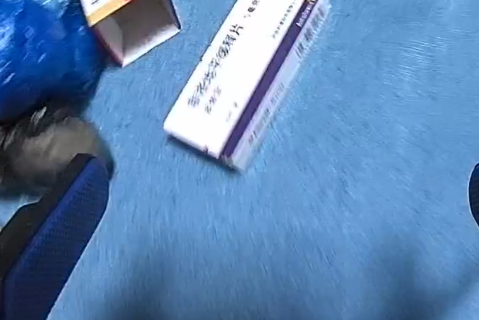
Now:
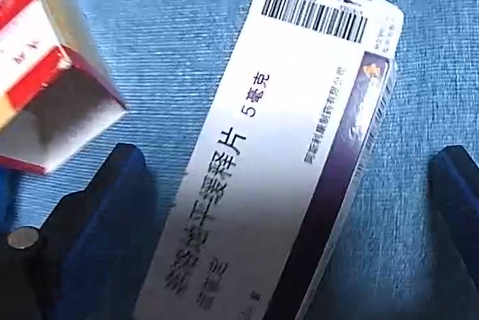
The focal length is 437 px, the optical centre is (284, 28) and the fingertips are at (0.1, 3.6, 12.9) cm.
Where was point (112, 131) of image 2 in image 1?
[169, 41]
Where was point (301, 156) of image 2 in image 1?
[270, 35]
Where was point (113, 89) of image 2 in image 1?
[175, 16]
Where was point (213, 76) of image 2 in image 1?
[231, 6]
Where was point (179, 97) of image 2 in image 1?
[211, 24]
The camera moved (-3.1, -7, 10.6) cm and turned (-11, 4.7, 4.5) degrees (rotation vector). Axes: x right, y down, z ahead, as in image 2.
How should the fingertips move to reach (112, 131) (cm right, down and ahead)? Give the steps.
In image 1: (169, 41)
Lens distortion: large, but it mostly cancels out here
With the camera's turn undone = (169, 41) rotated by (11, -4.7, -4.5) degrees = (126, -33)
Disparity in y = -33 - 131 = -164 px
Pixels from centre = -33 - 28 = -61 px
Depth = (focal length · move down - pixels from centre · move ahead) / disparity = (437 · (-7) - (-61) · 10.6) / (-164) = (-3059 - (-646.6)) / (-164) = -2412.4 / (-164) = 14.7 cm
Right of the camera ≈ -6.3 cm
Down from the camera ≈ 3.7 cm
Offset = (right, down, depth) - fingertips = (-6.3, 3.7, 14.7) - (0.1, 3.6, 12.9) = (-6.4, 0.1, 1.8) cm
Between the fingers? no
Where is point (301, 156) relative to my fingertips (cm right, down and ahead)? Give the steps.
In image 1: (270, 35)
Lens distortion: small
With the camera's turn undone = (270, 35) rotated by (11, -4.7, -4.5) degrees = (231, -47)
Disparity in y = -47 - 156 = -203 px
Pixels from centre = -47 - 28 = -75 px
Depth = (focal length · move down - pixels from centre · move ahead) / disparity = (437 · (-7) - (-75) · 10.6) / (-203) = (-3059 - (-795)) / (-203) = -2264 / (-203) = 11.2 cm
Right of the camera = (x - centre x) · depth / focal length = (301 - 284) · 11.2 / 437 = 0.4 cm
Down from the camera = (y - centre y) · depth / focal length = (156 - 28) · 11.2 / 437 = 3.3 cm
Offset = (right, down, depth) - fingertips = (0.4, 3.3, 11.2) - (0.1, 3.6, 12.9) = (0.3, -0.3, -1.7) cm
Between the fingers? yes
